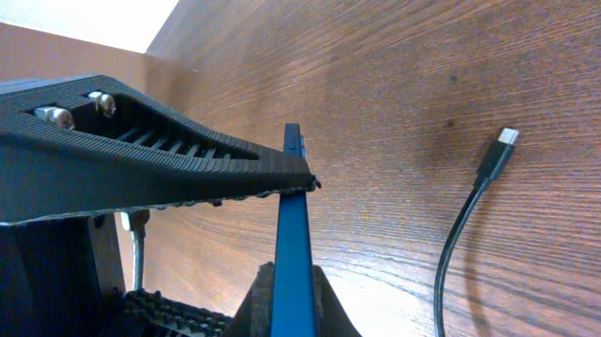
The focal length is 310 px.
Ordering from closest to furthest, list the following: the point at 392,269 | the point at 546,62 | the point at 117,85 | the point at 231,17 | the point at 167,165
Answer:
1. the point at 167,165
2. the point at 117,85
3. the point at 546,62
4. the point at 392,269
5. the point at 231,17

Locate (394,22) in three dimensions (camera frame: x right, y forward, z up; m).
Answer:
(0.063, 0.204, 0.098)

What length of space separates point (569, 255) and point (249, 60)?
0.339m

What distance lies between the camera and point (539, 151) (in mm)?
140

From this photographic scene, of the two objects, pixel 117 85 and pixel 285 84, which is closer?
pixel 117 85

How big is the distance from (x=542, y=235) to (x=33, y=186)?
0.602 ft

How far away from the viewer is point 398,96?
20.1 cm

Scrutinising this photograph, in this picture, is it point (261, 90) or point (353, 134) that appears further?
point (261, 90)

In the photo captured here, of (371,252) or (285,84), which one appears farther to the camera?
(285,84)

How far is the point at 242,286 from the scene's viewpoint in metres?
0.368

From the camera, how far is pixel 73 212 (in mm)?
65

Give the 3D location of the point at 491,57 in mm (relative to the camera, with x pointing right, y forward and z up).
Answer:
(99, 157, 57)

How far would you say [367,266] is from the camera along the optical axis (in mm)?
218

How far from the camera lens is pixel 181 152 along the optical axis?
0.291 feet

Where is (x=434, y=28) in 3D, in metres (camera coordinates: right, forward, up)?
(0.080, 0.181, 0.084)

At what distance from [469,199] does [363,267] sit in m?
0.094

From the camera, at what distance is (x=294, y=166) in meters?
0.091

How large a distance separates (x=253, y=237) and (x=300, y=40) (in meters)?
0.215

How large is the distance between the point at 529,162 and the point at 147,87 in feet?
2.839

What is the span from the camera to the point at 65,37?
2.253ft

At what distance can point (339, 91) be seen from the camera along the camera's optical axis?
245 mm

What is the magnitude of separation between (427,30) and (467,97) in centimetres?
5.1

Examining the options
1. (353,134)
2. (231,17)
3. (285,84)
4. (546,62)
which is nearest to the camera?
(546,62)
